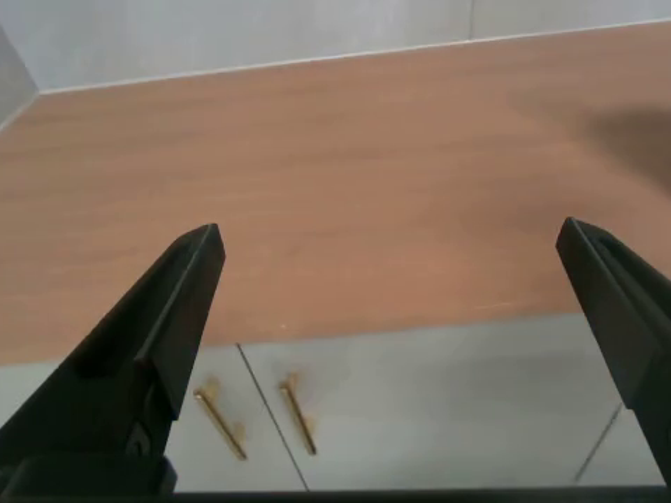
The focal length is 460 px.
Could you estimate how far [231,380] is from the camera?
0.432 meters

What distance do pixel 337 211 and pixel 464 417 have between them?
283mm

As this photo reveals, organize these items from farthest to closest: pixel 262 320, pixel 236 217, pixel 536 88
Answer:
1. pixel 536 88
2. pixel 236 217
3. pixel 262 320

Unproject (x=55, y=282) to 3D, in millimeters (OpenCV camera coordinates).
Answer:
(-276, 31, 459)

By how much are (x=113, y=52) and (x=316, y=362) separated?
70.9 cm

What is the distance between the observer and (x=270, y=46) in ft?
2.659

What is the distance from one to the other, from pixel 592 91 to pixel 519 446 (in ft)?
1.675

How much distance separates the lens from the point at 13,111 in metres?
0.798

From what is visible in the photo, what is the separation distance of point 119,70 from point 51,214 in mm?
406

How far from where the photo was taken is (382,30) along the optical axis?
2.599ft

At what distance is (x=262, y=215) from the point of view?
0.494 metres

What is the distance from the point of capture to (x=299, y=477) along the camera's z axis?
655mm

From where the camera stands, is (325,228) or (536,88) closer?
(325,228)

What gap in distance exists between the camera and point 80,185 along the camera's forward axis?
0.593m

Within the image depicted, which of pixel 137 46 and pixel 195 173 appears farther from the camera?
pixel 137 46

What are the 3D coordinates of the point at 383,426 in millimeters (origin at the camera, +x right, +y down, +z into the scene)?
(58, 207, 531)

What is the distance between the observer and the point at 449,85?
2.245 ft
